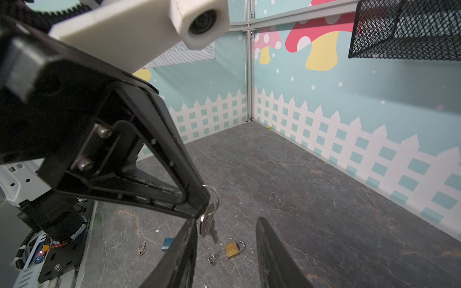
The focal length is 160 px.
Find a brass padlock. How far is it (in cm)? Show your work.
Location: (233, 250)
Endpoints: (226, 252), (244, 243)
Size in the image = sqrt((244 - 226)**2 + (252 - 243)**2) = 20 px
True size ~ 4.5 cm
Distance from the camera = focal length * true size / size in the image = 160 * 4.5 / 20 = 36.0 cm
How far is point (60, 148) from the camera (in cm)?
8.4
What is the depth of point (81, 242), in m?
0.389
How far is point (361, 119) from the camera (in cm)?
46.7
